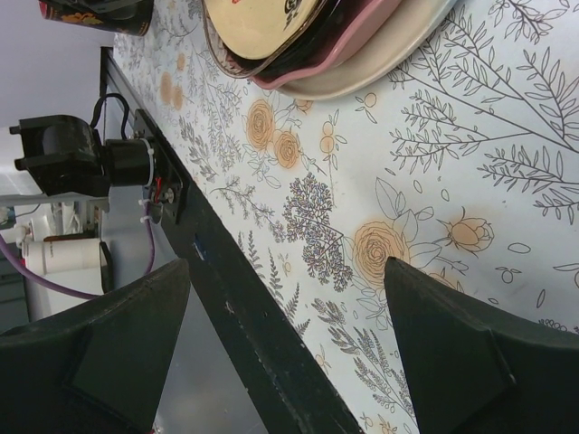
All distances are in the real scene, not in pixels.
est. distance the point at (525, 383) to the point at (9, 323) - 277 centimeters
the point at (289, 279) depth estimate - 28 centimeters
dist the point at (289, 279) to the point at (403, 315) - 16 centimeters
range to the point at (9, 323) - 213 centimeters
distance from the point at (460, 89) to the point at (394, 105) - 4 centimeters
more distant: the point at (109, 150) or the point at (460, 89) - the point at (109, 150)
the point at (403, 315) observed depth - 13 centimeters
